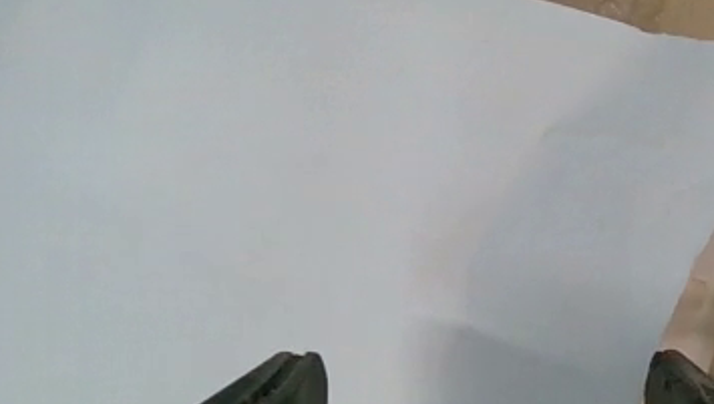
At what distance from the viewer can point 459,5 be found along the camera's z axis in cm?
21.2

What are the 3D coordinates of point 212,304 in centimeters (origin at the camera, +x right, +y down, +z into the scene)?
(-3.5, 2.6, 23.0)

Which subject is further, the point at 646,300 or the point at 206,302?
the point at 206,302

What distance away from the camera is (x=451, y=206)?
21.0 cm

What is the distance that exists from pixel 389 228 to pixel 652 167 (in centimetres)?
6.5

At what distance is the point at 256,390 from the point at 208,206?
11.3 centimetres

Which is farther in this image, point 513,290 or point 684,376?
point 513,290

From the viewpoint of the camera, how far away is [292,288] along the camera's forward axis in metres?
0.222

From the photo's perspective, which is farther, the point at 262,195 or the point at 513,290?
the point at 262,195

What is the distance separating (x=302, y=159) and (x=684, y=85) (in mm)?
95

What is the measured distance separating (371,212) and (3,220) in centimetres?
10.3

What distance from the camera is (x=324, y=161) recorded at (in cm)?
22.2

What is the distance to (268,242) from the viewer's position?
0.740 feet

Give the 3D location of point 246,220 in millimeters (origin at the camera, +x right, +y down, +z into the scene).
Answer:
(-27, 5, 228)

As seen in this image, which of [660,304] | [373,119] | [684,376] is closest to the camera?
[684,376]

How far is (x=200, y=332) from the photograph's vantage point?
0.755 ft

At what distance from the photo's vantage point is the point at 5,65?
10.04 inches

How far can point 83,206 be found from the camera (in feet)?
0.802

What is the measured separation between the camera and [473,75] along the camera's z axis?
0.688ft

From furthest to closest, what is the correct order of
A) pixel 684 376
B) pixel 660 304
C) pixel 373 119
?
pixel 373 119
pixel 660 304
pixel 684 376

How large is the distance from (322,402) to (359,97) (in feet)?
0.296

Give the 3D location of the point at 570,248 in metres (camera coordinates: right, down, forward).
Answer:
(0.050, 0.011, 0.199)

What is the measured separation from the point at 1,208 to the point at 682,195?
0.588 ft
